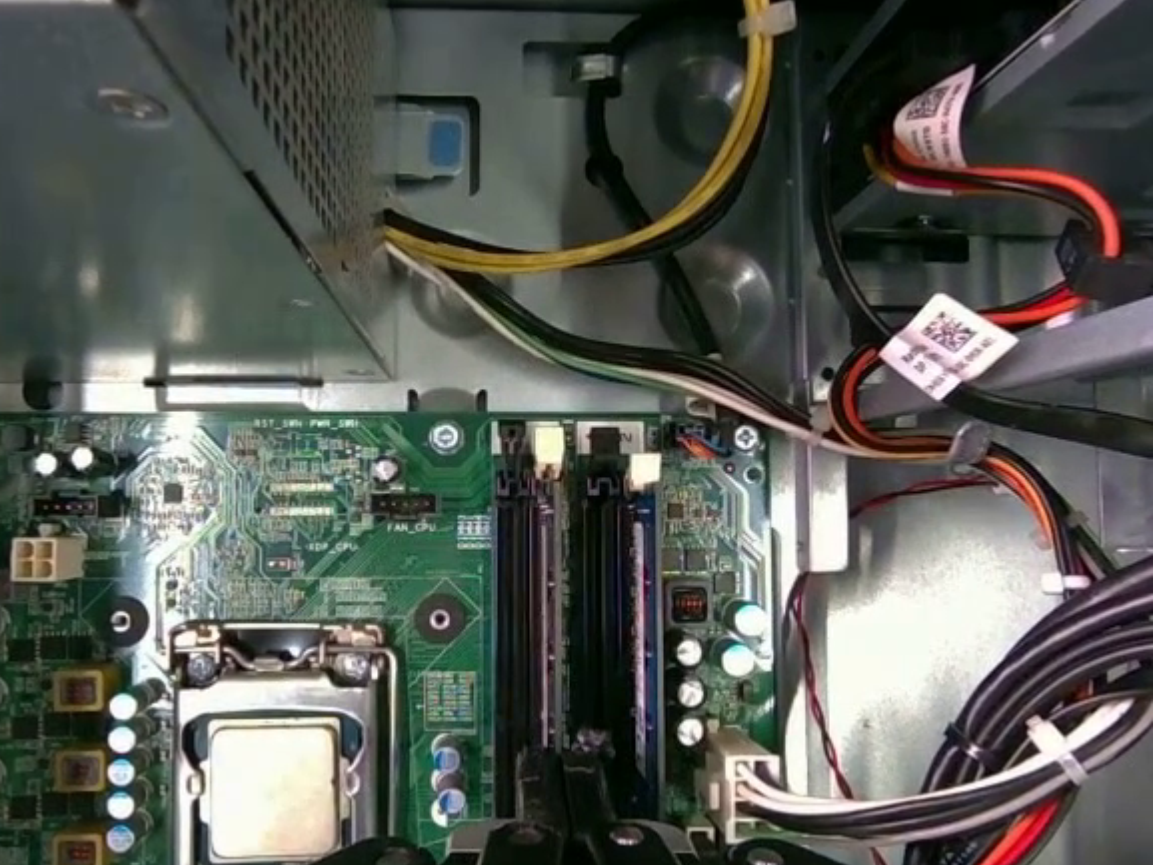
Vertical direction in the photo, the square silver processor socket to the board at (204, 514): up.
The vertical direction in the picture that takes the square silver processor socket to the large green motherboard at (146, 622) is up.
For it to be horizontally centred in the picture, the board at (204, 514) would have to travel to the right.
